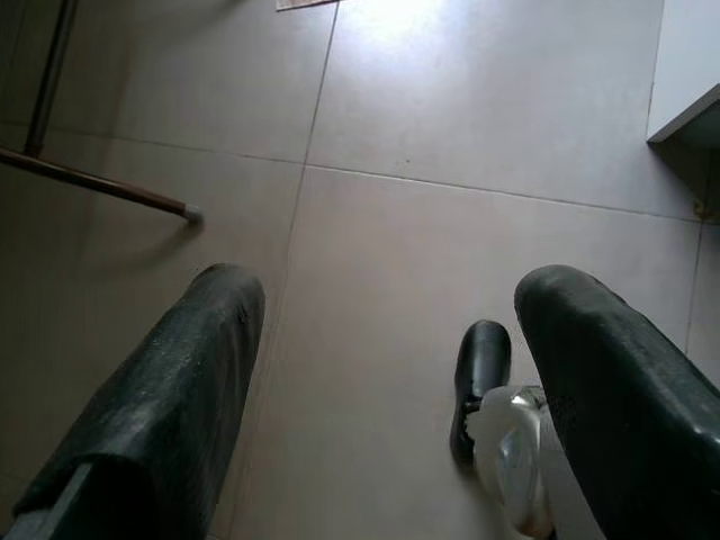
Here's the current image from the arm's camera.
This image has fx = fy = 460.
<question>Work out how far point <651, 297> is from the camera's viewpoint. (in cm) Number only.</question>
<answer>63.3</answer>
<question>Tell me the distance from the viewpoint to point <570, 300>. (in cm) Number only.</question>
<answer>8.3</answer>
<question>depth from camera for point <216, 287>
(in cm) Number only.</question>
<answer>8.4</answer>
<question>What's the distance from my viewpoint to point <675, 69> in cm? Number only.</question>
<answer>60.7</answer>
